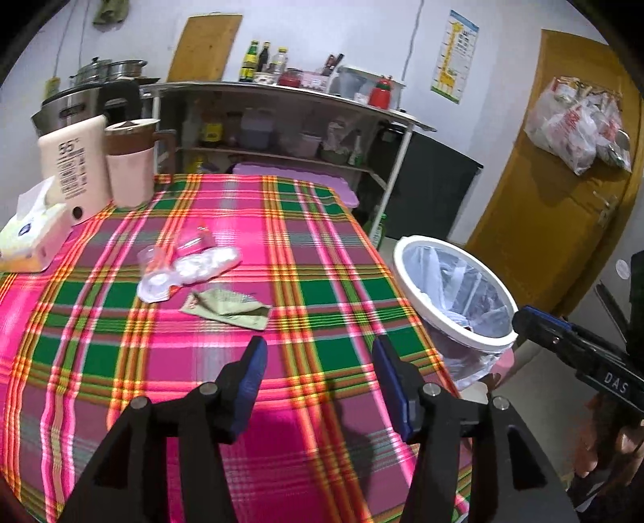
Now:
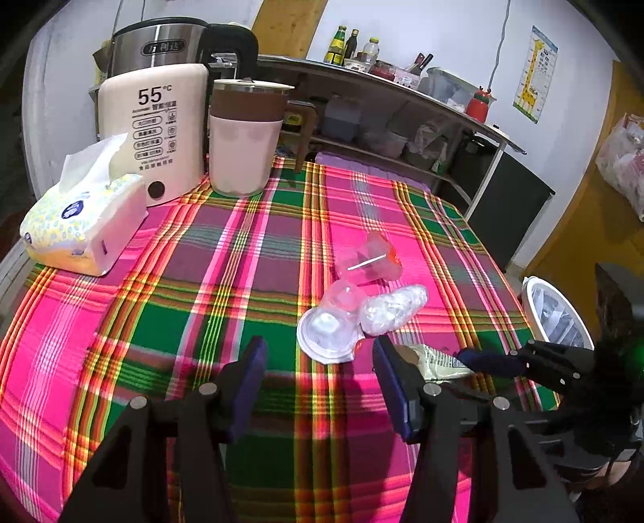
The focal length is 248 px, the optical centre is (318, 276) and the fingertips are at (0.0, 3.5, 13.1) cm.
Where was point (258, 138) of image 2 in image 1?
[134, 165]
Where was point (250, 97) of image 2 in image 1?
[128, 136]
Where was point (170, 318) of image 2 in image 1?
[75, 286]
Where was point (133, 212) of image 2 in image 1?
[62, 229]
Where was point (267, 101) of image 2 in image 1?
[140, 136]
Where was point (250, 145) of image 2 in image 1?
[129, 170]
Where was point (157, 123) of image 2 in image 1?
[73, 165]
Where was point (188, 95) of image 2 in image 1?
[91, 142]
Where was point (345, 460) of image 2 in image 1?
[147, 362]
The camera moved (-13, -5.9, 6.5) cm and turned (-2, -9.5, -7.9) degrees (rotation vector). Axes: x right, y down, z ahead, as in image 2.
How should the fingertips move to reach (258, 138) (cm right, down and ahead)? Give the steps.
In image 1: (134, 165)
Lens distortion: too large to triangulate
Estimated depth ≈ 22.5 cm
Right of the camera ≈ -6.3 cm
Down from the camera ≈ -14.4 cm
From the fingertips = (right, down, depth) - fingertips = (-6.3, -14.4, 22.5) - (0.0, 3.5, 13.1) = (-6.3, -17.9, 9.4) cm
Between the fingers? no
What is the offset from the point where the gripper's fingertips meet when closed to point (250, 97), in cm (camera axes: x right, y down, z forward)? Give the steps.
In image 1: (128, 136)
Lens distortion: too large to triangulate
Estimated depth ≈ 18.9 cm
Right of the camera ≈ -6.7 cm
Down from the camera ≈ -17.5 cm
From the fingertips = (right, down, depth) - fingertips = (-6.7, -17.5, 18.9) - (0.0, 3.5, 13.1) = (-6.7, -21.0, 5.8) cm
Between the fingers? no
